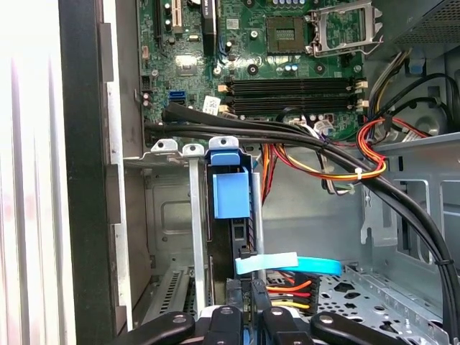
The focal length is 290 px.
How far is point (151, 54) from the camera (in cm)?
30.0
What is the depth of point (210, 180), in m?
0.167
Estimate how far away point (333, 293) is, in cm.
26.9
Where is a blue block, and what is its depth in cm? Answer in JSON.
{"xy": [231, 187], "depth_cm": 16.6}
